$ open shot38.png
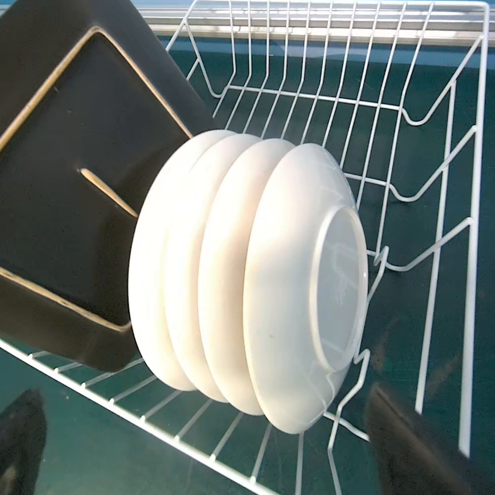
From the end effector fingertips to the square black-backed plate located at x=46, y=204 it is 14.1 centimetres.
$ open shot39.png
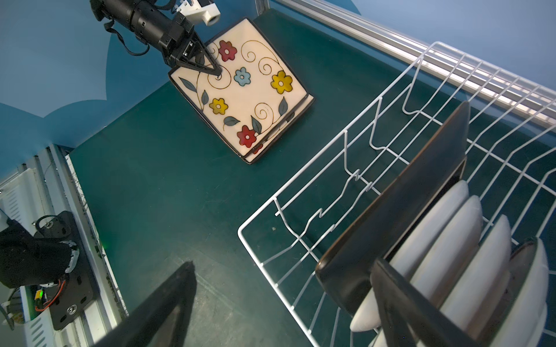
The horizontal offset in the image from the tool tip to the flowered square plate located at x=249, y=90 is 5.8 centimetres to the left.
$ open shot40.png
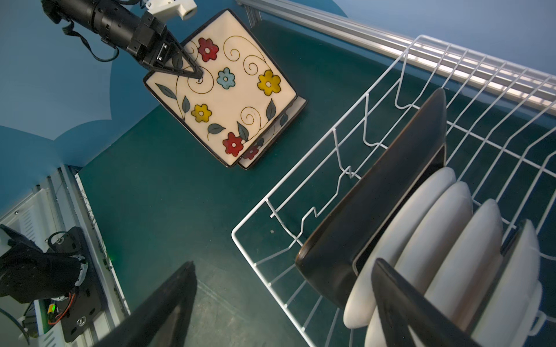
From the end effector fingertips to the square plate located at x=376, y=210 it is 10.0 centimetres.
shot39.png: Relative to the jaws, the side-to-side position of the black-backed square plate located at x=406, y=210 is 10.2 centimetres to the right.
